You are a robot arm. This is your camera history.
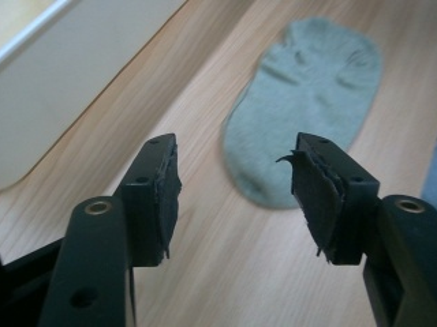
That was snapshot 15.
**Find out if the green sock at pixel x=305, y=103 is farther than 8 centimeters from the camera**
Yes

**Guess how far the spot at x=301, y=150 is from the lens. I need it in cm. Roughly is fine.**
10

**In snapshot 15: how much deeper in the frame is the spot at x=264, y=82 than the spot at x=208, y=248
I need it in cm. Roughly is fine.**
4

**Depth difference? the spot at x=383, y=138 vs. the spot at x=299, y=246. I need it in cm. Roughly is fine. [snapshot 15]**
4

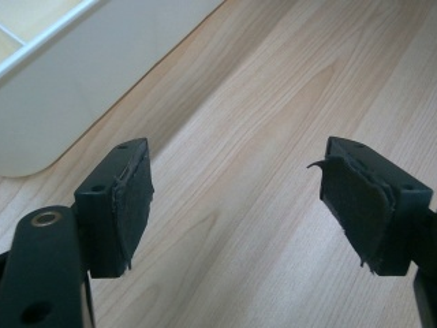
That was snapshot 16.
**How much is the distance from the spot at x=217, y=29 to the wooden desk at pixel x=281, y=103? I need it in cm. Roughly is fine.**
8

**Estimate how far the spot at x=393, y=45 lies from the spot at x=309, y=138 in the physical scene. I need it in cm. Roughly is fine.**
12

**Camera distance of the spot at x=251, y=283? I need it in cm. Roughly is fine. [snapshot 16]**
16

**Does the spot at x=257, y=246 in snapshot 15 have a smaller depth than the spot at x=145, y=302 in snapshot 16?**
No

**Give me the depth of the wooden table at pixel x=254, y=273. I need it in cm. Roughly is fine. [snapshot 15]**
17

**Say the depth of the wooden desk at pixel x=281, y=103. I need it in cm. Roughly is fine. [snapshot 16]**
20

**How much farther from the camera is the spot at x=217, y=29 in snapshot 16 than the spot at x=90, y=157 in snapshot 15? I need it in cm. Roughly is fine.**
4

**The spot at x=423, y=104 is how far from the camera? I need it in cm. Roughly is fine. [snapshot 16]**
22

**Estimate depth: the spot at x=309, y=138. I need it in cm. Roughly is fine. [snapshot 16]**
19

